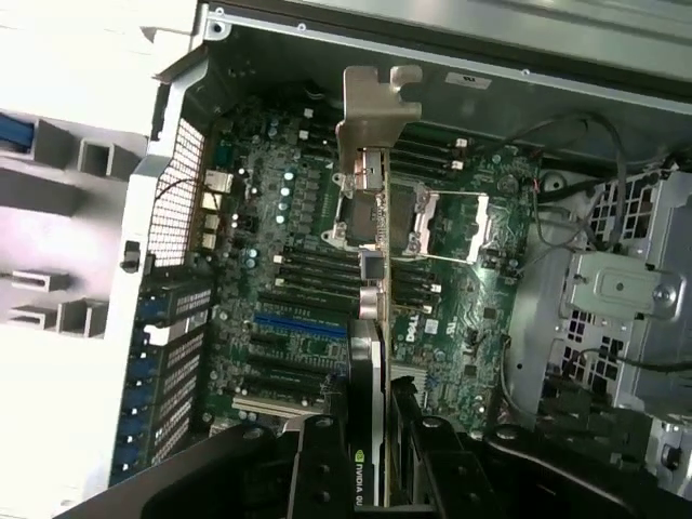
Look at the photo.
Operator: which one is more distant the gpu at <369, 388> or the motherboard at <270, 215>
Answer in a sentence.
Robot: Looking at the gpu at <369, 388> and the motherboard at <270, 215>, the one further back is the motherboard.
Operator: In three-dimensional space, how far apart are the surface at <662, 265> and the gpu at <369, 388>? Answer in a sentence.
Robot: A straight line from the surface at <662, 265> to the gpu at <369, 388> would be 31.8cm long.
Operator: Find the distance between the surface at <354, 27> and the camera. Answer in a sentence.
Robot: The depth at the surface at <354, 27> is 25.5cm.
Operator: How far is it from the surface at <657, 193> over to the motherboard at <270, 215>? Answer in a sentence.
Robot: The real-world distance between the surface at <657, 193> and the motherboard at <270, 215> is approximately 33.0cm.
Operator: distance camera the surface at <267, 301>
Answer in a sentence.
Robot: The depth of the surface at <267, 301> is 40.0cm.
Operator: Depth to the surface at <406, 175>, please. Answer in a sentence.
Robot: Looking through the camera, the surface at <406, 175> is about 40.6cm away.
